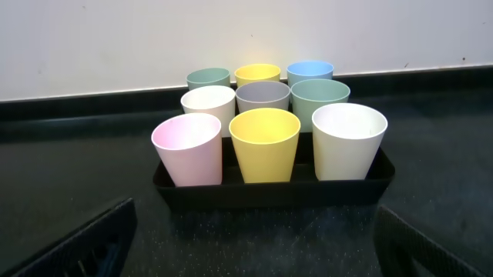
Which direction, left or right from the camera's perspective, does the pink cup located at x=186, y=138 travel if someone pushes it directly away from the green cup located at x=316, y=92?

left

If I tell you to grab whichever is farther left in the image, which do you take, the pink cup located at x=186, y=138 or the green cup located at x=316, y=92?

the pink cup

